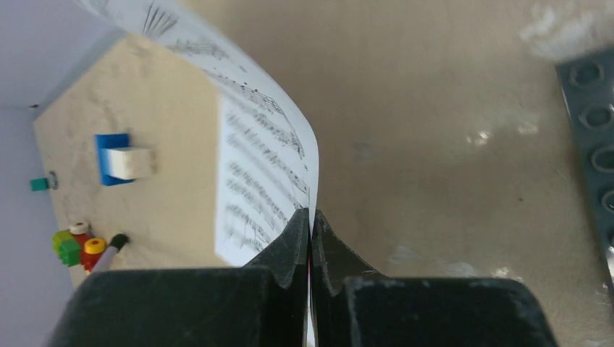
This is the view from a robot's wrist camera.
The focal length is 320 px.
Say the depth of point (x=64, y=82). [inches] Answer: roughly 20.4 inches
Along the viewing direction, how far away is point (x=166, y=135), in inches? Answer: roughly 13.7 inches
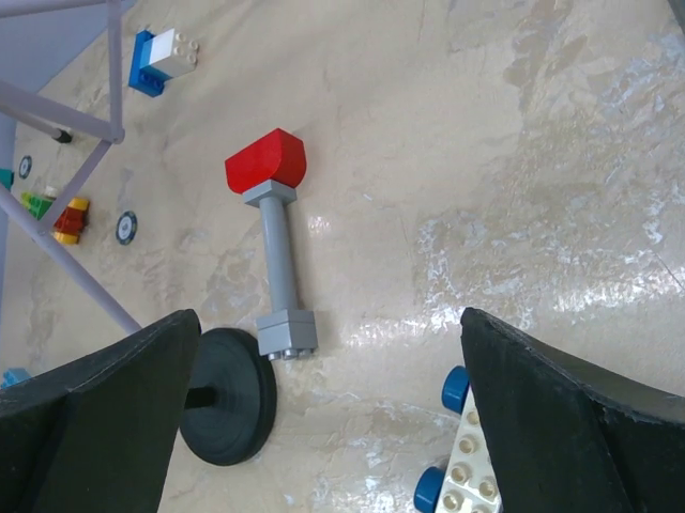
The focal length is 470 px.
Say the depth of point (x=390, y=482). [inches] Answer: roughly 12.0 inches
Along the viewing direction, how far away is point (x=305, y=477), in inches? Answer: roughly 13.5 inches
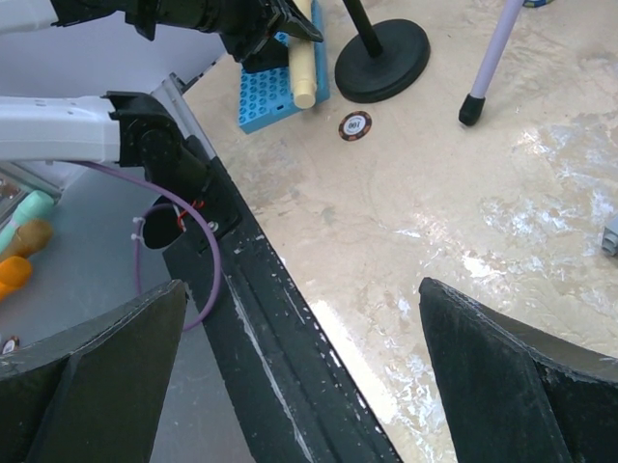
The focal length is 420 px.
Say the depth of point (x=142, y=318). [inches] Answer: roughly 4.2 inches
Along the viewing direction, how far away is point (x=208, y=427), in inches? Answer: roughly 15.5 inches
